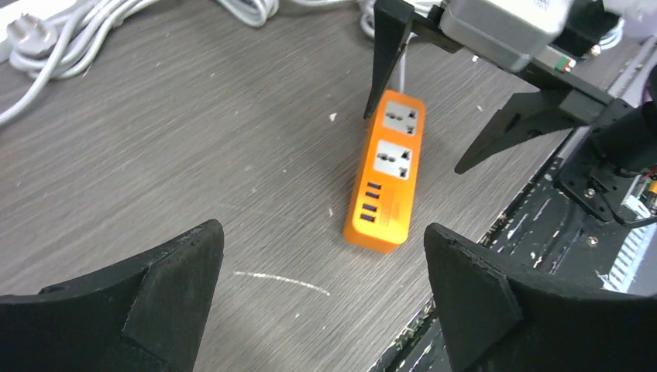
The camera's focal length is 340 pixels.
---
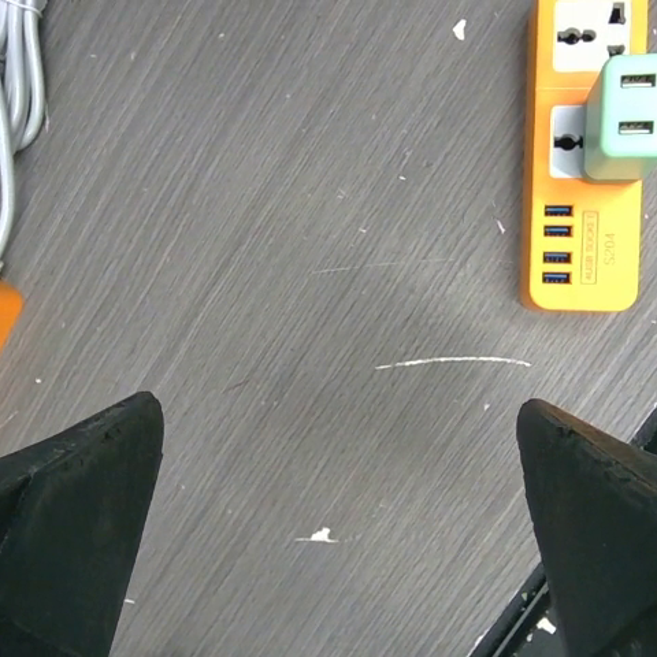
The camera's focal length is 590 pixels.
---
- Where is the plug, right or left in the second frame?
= right
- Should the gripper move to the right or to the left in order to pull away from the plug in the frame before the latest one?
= right
